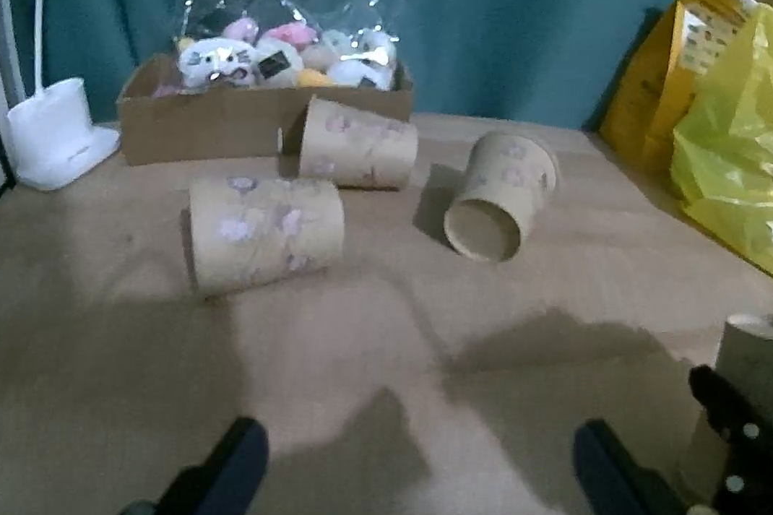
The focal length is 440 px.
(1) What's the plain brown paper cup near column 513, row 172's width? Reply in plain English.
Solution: Probably around 5.1 centimetres.
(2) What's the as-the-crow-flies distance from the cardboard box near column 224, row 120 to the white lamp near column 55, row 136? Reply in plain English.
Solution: 18.5 centimetres or so.
